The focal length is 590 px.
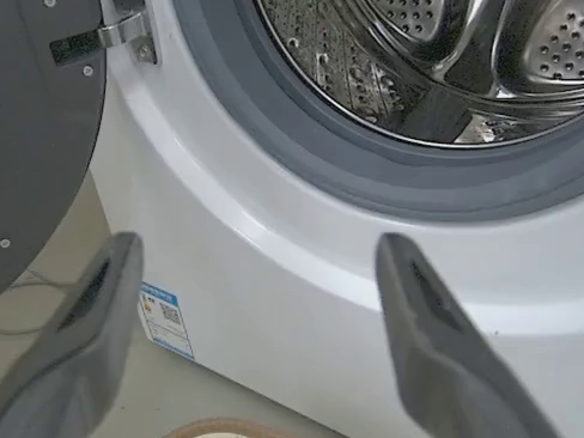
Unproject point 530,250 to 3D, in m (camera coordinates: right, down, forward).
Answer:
(0.154, 0.021, 0.393)

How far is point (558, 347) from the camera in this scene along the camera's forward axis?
0.400 meters

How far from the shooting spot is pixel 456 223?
0.414 m

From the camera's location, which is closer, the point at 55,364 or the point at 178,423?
the point at 55,364

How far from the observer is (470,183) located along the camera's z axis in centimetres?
39.4

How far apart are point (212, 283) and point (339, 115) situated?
0.694 feet

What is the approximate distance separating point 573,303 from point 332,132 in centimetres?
21.0

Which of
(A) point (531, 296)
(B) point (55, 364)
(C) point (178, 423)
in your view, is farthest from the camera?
(C) point (178, 423)

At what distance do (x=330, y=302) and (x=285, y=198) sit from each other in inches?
3.80

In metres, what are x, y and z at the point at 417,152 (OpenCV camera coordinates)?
(0.090, -0.048, 0.436)

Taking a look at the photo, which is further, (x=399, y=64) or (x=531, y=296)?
(x=399, y=64)

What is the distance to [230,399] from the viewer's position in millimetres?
690

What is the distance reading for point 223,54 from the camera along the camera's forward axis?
0.439 meters

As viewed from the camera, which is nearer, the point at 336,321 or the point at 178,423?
the point at 336,321

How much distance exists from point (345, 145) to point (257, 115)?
2.83 inches

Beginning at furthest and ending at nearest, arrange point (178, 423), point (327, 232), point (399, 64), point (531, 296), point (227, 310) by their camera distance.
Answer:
point (399, 64) > point (178, 423) > point (227, 310) > point (327, 232) > point (531, 296)

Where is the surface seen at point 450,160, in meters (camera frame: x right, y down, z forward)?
(0.109, -0.040, 0.416)

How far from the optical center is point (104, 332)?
8.7 centimetres

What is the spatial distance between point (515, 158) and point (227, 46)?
220mm

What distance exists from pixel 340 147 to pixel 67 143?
214mm

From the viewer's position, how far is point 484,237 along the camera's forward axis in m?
0.407

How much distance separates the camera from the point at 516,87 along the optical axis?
727 millimetres

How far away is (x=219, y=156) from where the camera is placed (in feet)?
1.633
